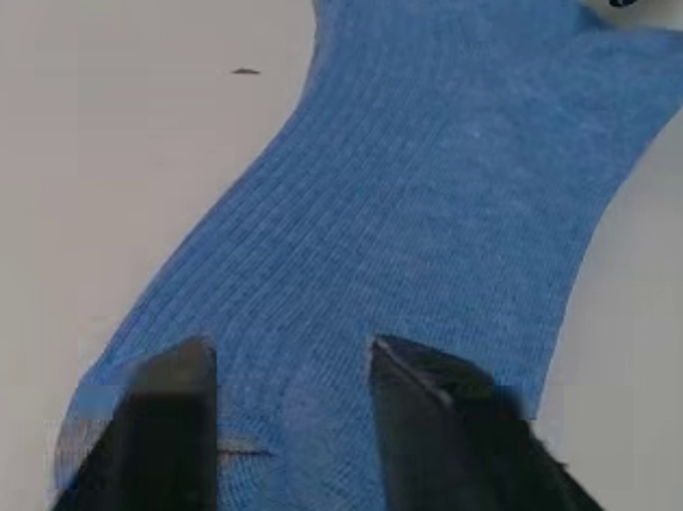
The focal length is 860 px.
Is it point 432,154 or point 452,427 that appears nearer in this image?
point 452,427

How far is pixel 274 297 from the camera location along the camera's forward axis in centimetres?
17.5

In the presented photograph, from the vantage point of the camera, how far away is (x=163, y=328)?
6.60 inches

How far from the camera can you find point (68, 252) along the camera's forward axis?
18.7cm

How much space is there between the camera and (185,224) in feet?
0.641

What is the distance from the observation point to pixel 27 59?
0.230 metres

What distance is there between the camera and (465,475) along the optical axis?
0.072 metres

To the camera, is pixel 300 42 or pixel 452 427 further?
pixel 300 42

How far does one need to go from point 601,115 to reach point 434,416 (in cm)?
16.7

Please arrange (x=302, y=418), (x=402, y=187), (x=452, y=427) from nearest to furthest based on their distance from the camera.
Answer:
(x=452, y=427), (x=302, y=418), (x=402, y=187)

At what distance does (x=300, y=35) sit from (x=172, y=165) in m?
0.064

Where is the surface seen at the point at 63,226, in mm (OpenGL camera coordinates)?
(-64, 7, -191)

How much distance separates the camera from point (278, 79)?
0.766ft

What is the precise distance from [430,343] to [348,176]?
0.048 metres

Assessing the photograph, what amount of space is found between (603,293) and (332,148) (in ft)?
0.227

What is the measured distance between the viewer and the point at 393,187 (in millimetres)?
202

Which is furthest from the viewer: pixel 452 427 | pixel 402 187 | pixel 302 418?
pixel 402 187

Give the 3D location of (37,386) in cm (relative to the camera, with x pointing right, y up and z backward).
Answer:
(-6.1, -2.6, -16.4)

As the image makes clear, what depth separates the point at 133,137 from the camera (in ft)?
0.698

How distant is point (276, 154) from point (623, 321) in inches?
3.35

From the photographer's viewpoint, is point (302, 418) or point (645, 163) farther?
point (645, 163)

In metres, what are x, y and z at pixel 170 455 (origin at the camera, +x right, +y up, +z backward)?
(-0.014, -0.017, -0.070)

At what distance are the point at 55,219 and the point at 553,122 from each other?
0.410ft
